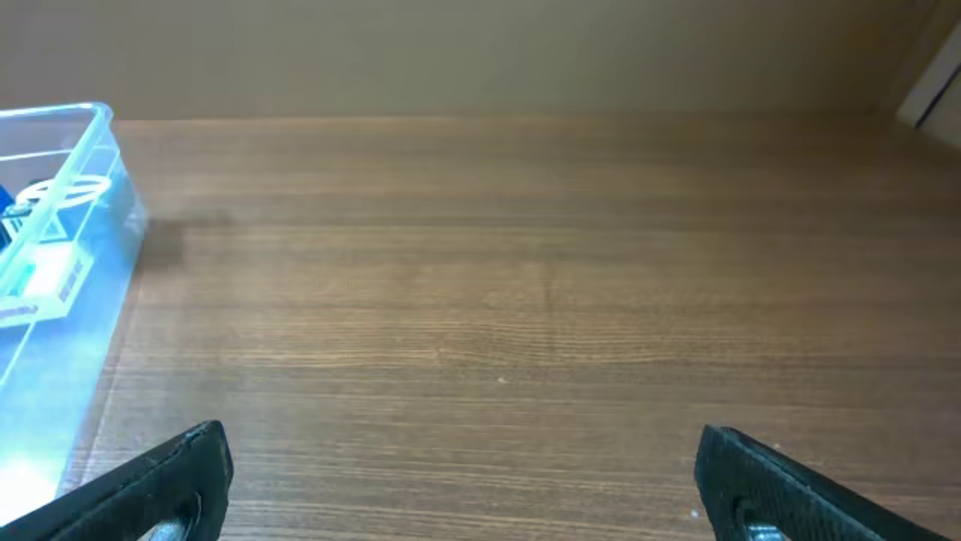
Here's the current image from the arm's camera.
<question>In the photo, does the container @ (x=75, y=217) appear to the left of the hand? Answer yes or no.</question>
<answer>yes</answer>
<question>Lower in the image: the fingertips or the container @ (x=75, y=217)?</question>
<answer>the fingertips</answer>
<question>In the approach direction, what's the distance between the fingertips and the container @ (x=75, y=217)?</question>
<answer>0.248 m</answer>
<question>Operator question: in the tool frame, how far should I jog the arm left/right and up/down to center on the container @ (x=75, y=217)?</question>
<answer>0.282 m to the left and 0.036 m down</answer>
